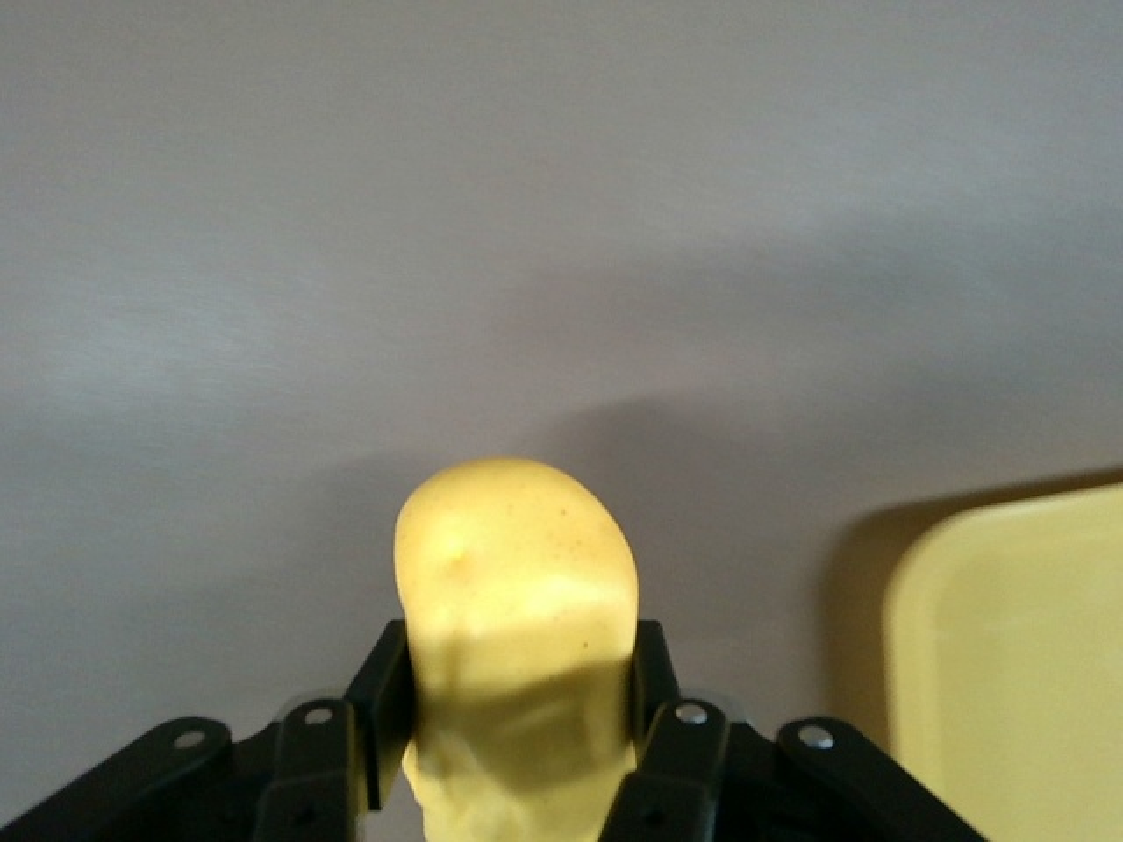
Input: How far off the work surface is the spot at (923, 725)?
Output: 0.017 m
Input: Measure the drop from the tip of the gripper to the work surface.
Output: 0.090 m
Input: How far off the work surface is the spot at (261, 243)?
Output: 0.000 m
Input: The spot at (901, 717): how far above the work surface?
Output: 0.017 m
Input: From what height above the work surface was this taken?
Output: 0.243 m
